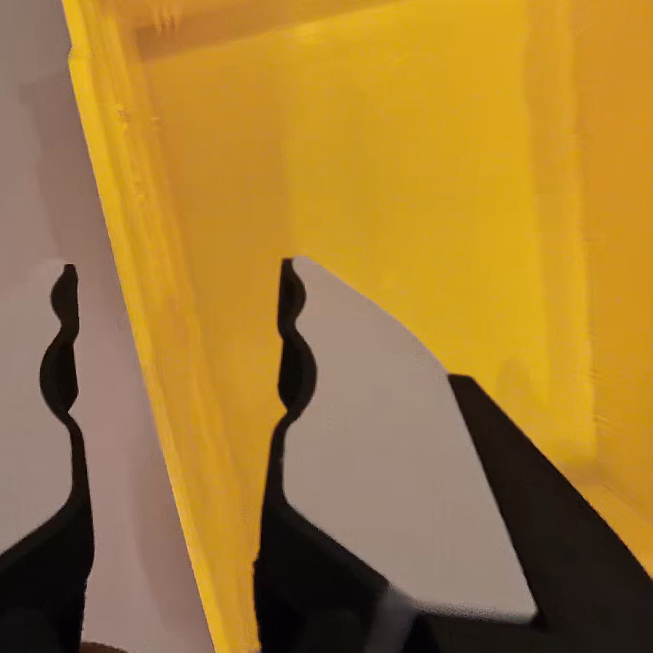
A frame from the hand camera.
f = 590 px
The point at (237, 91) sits 253 millimetres from the camera.
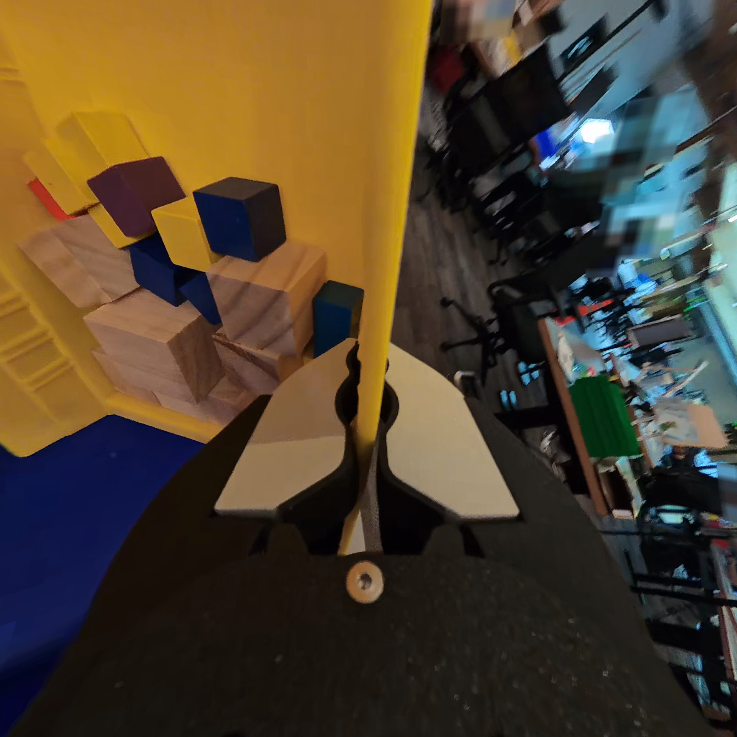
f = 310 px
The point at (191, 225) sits 131 millimetres from the camera.
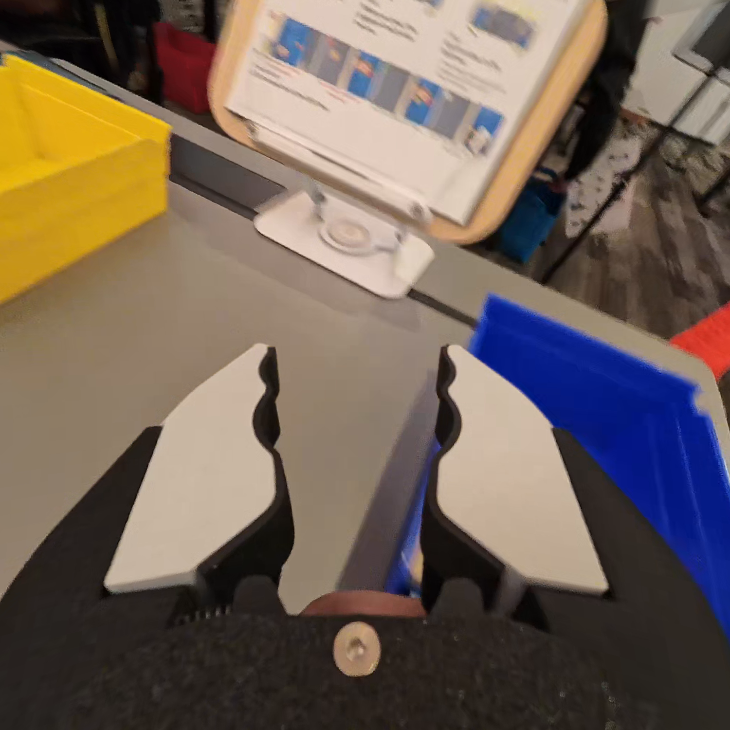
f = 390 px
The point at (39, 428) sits 294 millimetres from the camera.
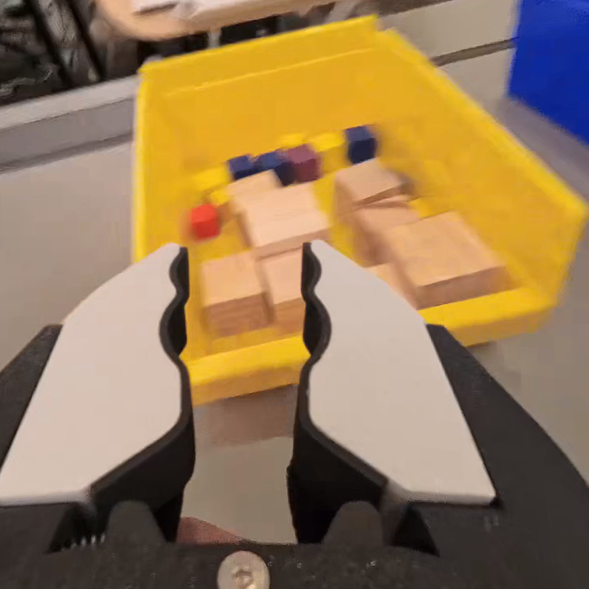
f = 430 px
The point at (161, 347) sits 85 millimetres from the camera.
